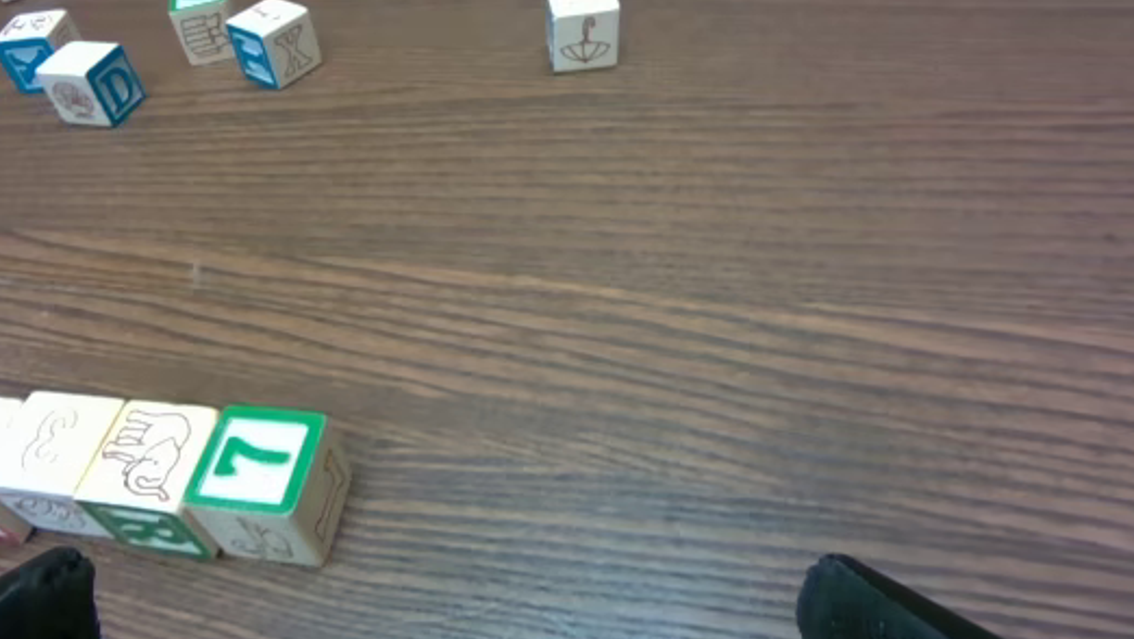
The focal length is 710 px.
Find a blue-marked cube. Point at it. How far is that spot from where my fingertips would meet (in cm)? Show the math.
Where the fingertips would meet: pixel (463, 587), depth ≈ 9.5 cm
Blue-marked cube: pixel (87, 74), depth ≈ 32.8 cm
Ahead = object depth − fingertip depth = 32.8 − 9.5 = 23.3 cm
Right of the fingertips ≈ -17.6 cm
Down from the fingertips ≈ -15.4 cm
Distance = √(ahead² + right² + down²) = √(23.3² + (-17.6)² + (-15.4)²) = 33.0 cm
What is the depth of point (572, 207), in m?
0.270
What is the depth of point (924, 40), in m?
0.318
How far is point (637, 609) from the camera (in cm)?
17.1
